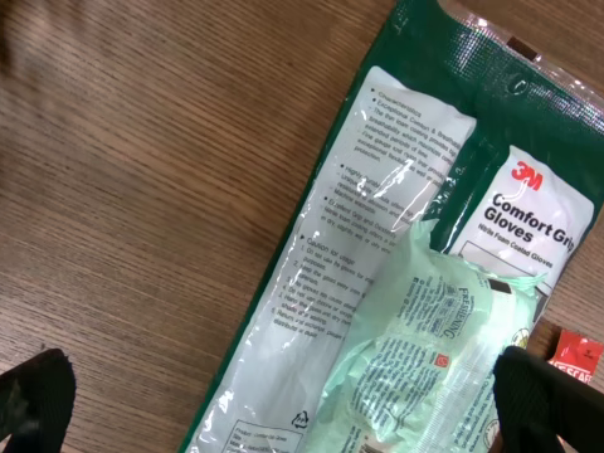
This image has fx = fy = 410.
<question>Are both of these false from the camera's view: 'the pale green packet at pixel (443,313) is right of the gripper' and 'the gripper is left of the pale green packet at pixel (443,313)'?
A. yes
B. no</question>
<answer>B</answer>
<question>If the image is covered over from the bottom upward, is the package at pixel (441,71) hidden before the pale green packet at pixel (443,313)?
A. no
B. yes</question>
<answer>A</answer>
